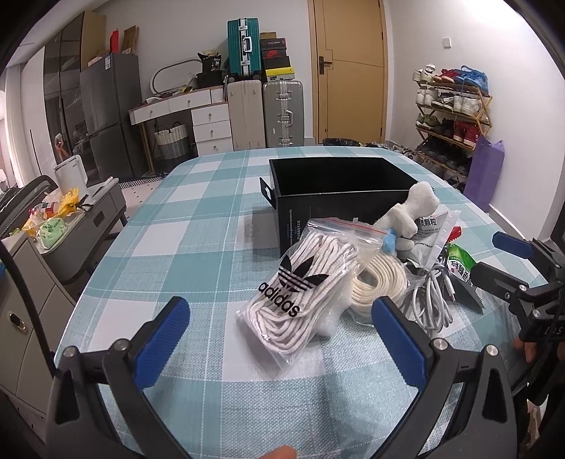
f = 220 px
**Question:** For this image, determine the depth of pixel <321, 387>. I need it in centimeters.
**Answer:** approximately 12.4 cm

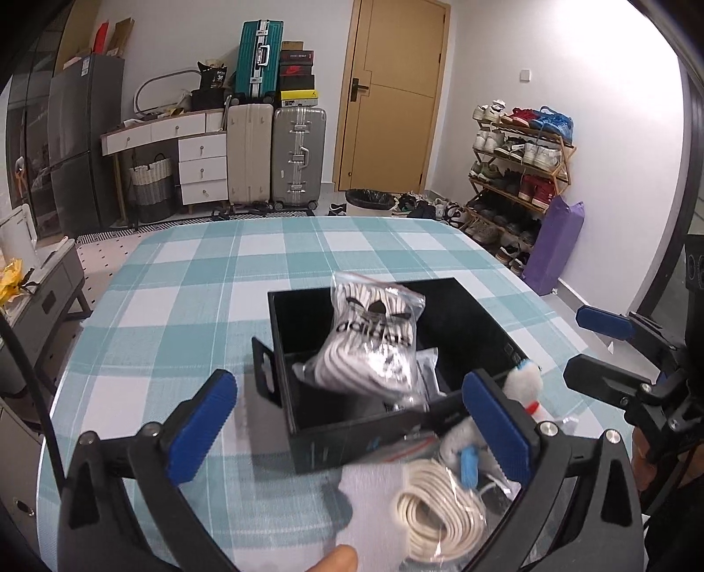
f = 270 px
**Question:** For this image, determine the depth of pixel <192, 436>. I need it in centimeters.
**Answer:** approximately 6.5 cm

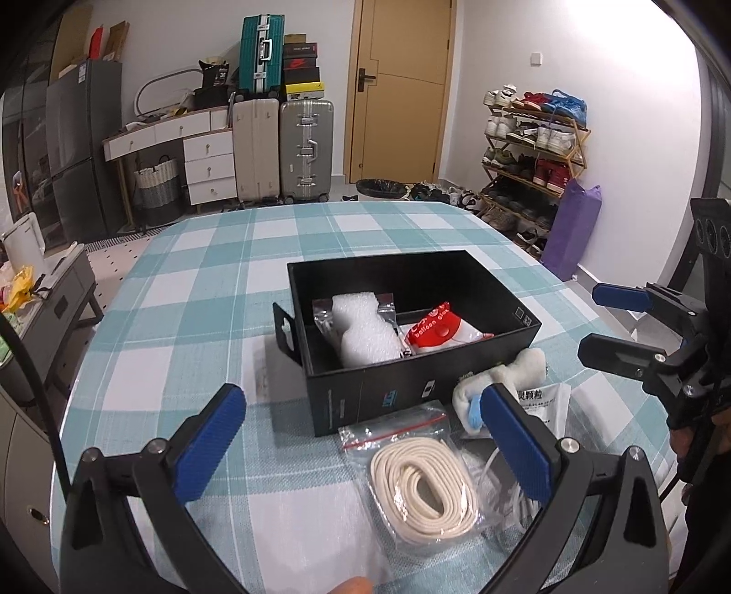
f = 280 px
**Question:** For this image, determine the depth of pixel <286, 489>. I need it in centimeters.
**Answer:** approximately 14.9 cm

